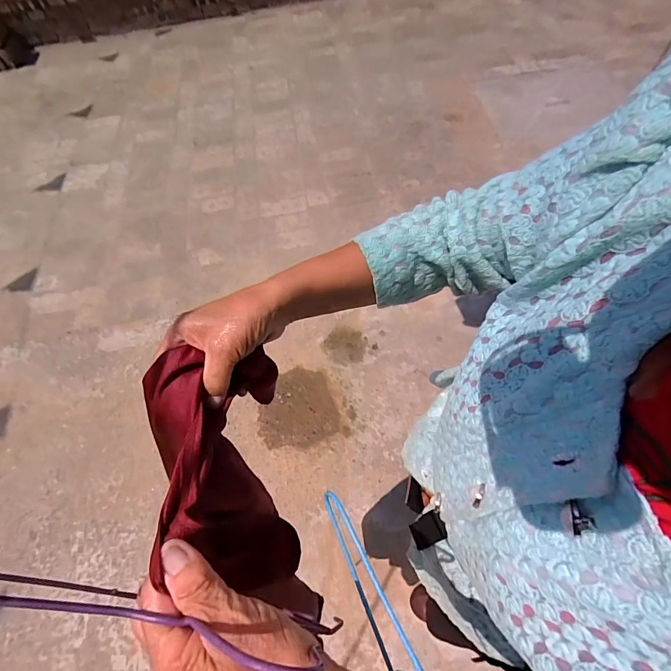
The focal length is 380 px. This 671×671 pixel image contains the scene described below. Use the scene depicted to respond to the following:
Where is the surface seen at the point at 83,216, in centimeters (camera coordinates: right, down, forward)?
(-116.3, -54.9, 175.9)

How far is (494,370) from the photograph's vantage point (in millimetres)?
264

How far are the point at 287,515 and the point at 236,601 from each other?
101.8 centimetres

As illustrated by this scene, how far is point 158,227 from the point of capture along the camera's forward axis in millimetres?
1749

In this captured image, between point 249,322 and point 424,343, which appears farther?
point 424,343

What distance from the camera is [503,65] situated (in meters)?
2.25

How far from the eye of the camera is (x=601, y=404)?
0.18m

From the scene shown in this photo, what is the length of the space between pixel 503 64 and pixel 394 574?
8.929 ft

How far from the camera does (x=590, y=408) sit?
189mm

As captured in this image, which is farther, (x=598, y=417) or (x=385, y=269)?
(x=385, y=269)

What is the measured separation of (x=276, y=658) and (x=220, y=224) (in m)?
1.77

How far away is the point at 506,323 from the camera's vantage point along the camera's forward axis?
0.937 ft

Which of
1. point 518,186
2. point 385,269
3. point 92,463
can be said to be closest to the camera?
point 518,186

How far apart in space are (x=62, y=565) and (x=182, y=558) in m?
1.24

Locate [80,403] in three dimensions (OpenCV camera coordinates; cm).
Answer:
(-90.0, 24.0, 134.9)

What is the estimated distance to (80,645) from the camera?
103.6cm

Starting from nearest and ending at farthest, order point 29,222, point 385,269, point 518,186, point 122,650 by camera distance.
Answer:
point 518,186, point 385,269, point 122,650, point 29,222

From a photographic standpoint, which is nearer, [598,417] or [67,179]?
[598,417]

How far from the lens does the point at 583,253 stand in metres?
0.21

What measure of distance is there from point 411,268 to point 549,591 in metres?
0.26

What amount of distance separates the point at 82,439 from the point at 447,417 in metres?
1.39

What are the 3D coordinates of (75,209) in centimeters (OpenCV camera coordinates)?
(-121.6, -59.2, 178.6)

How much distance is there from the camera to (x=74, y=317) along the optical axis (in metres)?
1.53
